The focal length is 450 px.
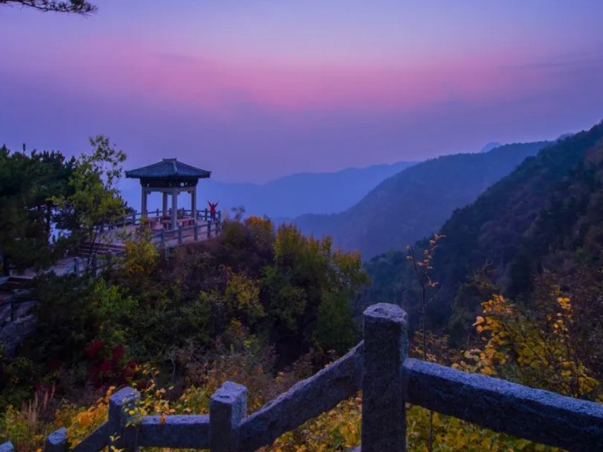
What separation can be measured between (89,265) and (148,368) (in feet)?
22.6

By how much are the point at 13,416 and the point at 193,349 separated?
185 inches

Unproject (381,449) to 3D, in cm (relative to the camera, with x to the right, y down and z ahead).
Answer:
(33, 92, 191)

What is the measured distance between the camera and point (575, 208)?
30.8m

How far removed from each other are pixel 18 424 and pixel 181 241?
14866mm

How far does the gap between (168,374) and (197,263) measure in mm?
6359

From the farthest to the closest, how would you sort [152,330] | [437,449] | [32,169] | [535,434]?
[152,330]
[32,169]
[437,449]
[535,434]

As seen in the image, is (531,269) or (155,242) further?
(531,269)

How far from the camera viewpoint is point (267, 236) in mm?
22699

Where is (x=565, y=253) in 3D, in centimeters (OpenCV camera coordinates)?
(1428, 149, 2528)

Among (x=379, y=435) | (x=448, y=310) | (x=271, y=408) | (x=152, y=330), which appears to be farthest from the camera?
(x=448, y=310)

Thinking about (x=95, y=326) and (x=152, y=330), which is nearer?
(x=95, y=326)

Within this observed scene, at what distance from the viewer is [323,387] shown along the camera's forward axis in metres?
2.11

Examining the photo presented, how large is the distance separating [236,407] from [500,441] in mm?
1550

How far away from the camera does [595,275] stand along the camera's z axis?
1026 cm

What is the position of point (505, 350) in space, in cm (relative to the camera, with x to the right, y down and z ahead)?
(192, 118, 439)

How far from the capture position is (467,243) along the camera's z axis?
44912 mm

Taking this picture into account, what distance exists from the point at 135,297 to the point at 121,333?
9.71ft

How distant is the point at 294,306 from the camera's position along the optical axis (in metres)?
19.9

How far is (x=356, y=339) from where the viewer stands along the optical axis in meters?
20.4

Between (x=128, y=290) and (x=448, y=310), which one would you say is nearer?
(x=128, y=290)

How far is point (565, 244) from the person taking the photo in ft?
87.9

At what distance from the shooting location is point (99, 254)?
17.4 meters
